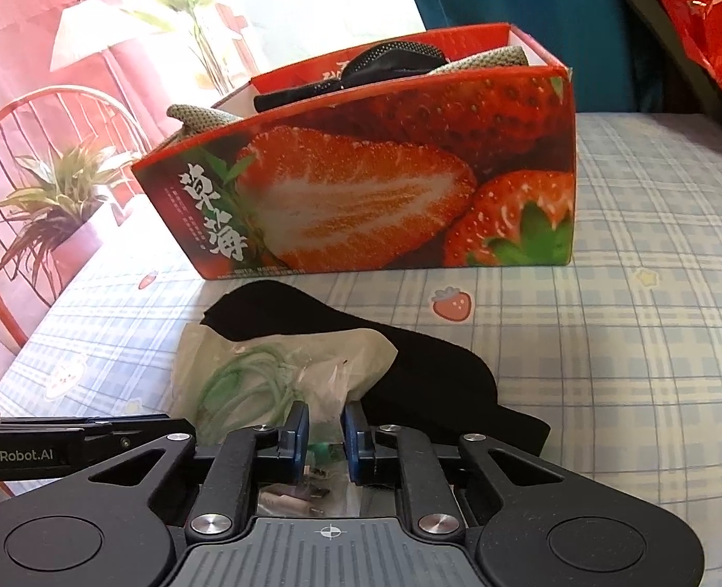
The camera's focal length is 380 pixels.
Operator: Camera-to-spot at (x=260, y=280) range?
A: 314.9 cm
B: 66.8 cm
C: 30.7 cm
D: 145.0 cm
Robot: C
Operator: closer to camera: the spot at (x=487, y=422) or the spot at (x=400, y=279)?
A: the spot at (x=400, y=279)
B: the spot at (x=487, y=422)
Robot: B
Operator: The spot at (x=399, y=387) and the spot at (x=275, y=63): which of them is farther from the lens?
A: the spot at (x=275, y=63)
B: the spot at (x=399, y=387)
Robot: A
